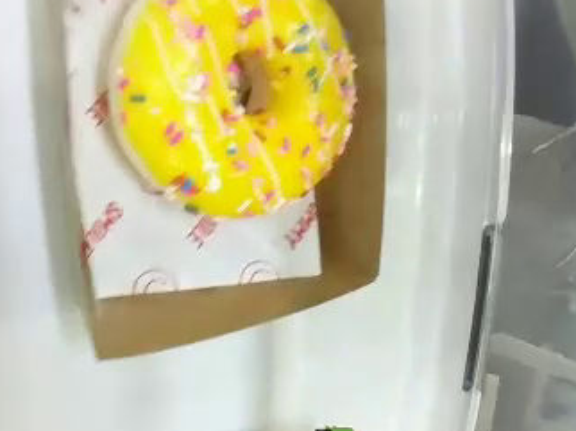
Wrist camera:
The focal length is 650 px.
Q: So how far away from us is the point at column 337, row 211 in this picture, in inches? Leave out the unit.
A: 9.2
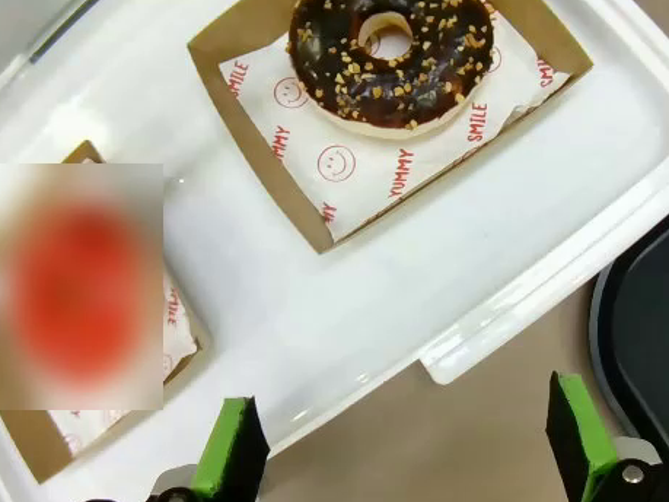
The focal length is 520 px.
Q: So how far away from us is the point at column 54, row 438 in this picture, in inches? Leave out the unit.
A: 10.6
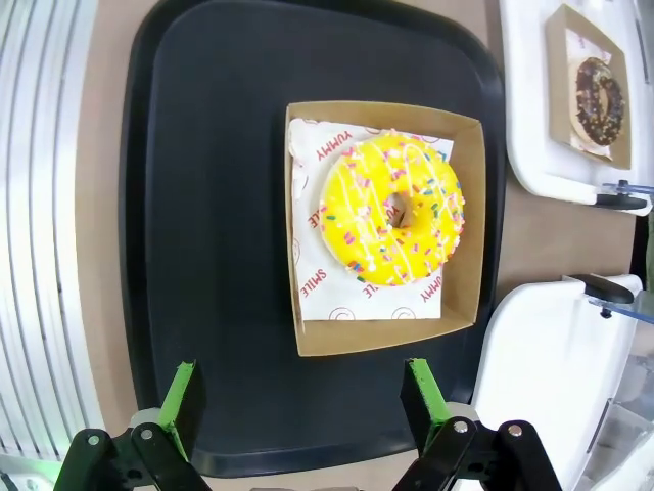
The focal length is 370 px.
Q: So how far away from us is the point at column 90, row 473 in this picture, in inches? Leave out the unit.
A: 2.7
